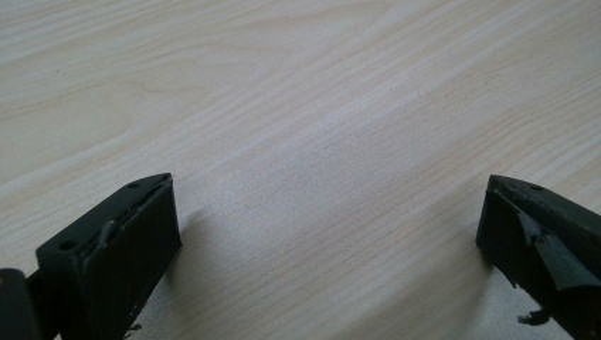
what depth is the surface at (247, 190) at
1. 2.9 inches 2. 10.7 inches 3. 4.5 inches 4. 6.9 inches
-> 3
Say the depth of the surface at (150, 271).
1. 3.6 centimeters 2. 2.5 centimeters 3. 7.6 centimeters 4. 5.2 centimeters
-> 3
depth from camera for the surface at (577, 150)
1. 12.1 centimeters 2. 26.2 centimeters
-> 1
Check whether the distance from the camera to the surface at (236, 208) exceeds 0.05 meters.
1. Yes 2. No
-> 1
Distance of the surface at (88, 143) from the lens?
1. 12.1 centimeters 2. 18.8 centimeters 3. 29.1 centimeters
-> 1
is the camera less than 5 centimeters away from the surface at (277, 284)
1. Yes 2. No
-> 2
